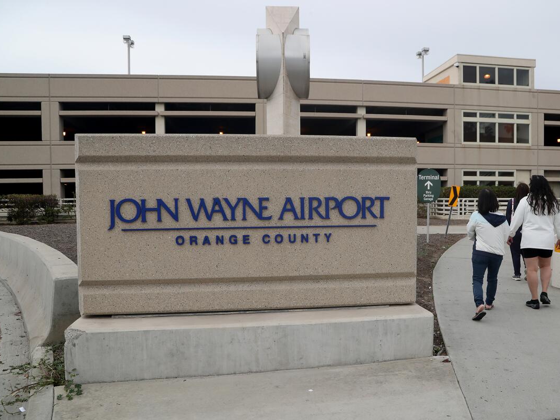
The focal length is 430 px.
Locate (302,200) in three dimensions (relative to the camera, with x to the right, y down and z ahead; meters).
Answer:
(0.23, -0.10, 4.55)

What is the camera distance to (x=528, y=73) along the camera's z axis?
31684mm

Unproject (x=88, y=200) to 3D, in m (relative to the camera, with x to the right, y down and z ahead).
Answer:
(-1.88, -0.10, 4.33)

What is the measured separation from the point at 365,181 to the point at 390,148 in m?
0.43

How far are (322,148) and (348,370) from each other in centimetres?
221

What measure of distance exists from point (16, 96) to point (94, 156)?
30.1 metres

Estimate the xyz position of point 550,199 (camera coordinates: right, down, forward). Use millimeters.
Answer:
(3658, -145, 5776)

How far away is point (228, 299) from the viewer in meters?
4.49

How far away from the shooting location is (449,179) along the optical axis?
30.7m

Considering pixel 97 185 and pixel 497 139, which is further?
pixel 497 139

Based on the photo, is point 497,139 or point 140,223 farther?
point 497,139

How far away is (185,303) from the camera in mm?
4460

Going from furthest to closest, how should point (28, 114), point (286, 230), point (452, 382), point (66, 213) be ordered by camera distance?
1. point (28, 114)
2. point (66, 213)
3. point (286, 230)
4. point (452, 382)

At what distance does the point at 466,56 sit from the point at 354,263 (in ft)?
102

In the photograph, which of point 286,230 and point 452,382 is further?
point 286,230

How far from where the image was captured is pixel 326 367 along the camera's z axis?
422cm

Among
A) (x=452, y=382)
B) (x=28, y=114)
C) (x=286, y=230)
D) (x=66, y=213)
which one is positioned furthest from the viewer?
(x=28, y=114)

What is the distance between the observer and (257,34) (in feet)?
19.3

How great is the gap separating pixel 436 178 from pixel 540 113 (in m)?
24.1

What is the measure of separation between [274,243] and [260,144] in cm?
103

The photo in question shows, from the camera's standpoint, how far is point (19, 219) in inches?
754

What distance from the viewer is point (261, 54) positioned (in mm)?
5846

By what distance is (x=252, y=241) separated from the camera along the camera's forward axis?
4.51 metres
